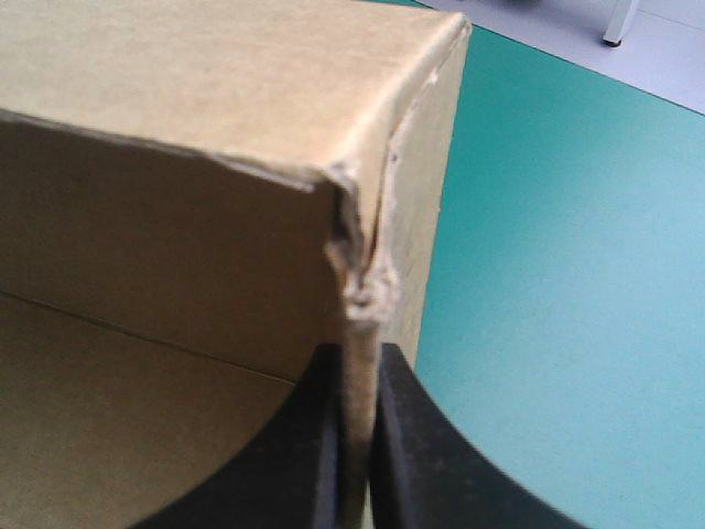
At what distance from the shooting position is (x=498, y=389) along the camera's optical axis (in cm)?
25.9

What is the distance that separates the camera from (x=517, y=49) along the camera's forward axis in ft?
1.382

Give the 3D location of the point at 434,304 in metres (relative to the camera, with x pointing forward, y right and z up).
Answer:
(0.288, 0.044, -0.035)

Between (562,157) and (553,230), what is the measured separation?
0.203ft

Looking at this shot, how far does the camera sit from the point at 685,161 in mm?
341

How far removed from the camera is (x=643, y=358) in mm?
264

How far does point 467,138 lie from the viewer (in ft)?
1.191

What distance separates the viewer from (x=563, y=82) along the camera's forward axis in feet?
1.291

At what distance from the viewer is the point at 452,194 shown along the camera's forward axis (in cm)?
33.4

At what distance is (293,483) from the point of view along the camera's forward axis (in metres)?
0.068

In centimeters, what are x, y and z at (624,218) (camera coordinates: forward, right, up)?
(31.6, 15.7, 1.2)

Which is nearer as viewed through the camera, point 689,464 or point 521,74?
point 689,464

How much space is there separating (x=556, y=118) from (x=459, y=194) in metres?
0.098

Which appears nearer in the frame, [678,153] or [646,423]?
[646,423]

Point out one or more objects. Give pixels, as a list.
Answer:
- box (166, 99)
- cover (231, 83)

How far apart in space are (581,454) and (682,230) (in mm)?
148

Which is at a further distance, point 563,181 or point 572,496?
point 563,181

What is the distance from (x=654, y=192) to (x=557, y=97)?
98mm
